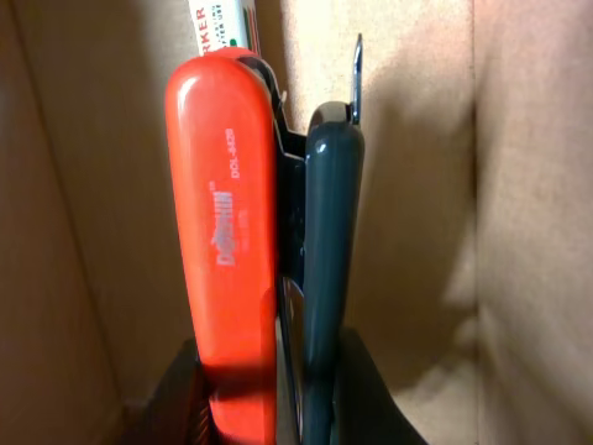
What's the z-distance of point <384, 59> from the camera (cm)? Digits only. 10.3
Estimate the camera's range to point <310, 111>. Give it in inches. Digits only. 4.4
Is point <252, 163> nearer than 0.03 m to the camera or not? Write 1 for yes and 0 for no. 0
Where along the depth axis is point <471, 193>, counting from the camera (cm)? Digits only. 10.9
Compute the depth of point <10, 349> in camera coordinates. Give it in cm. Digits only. 11.4
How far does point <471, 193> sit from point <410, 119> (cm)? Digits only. 2.6
